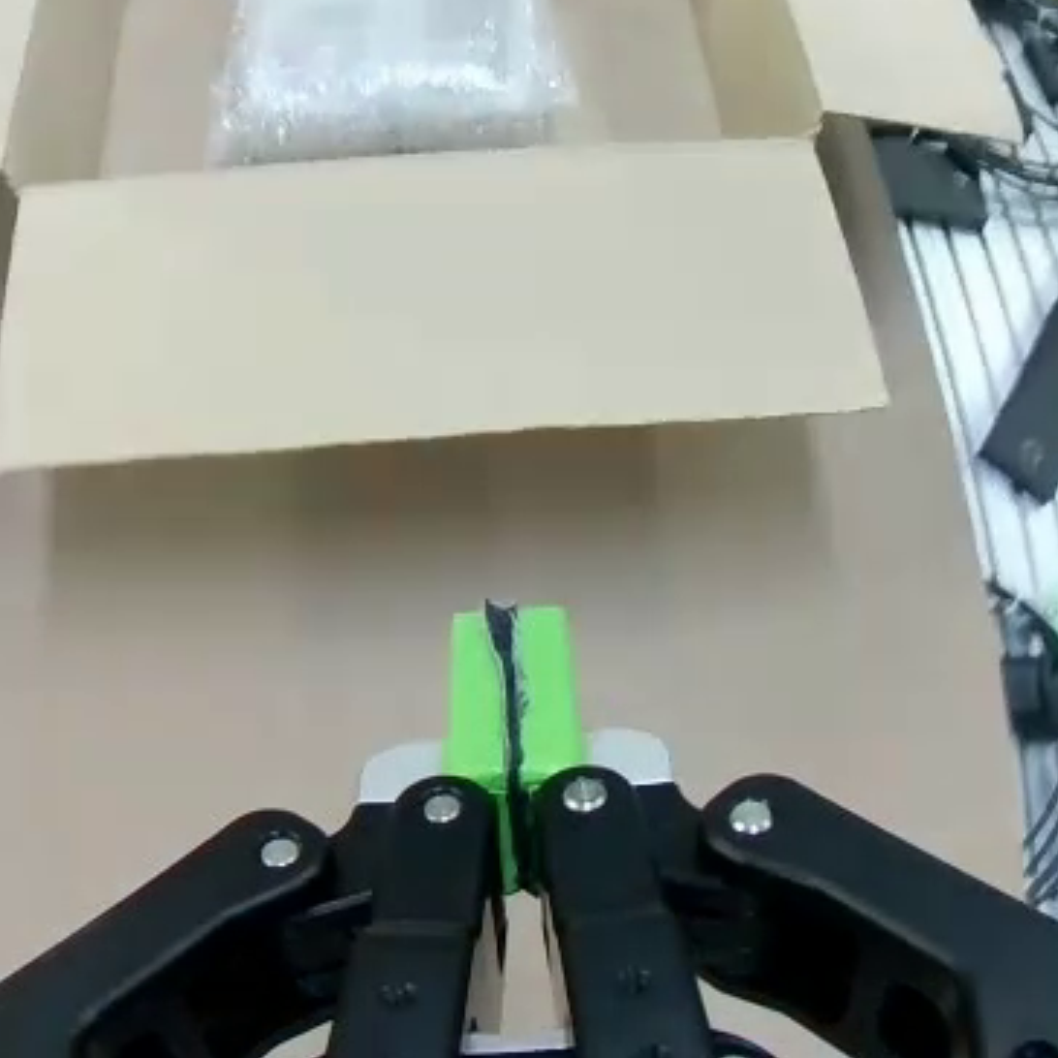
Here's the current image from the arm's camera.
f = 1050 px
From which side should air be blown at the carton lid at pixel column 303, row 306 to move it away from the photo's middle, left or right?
Right
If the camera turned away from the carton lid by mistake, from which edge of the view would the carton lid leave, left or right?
Left
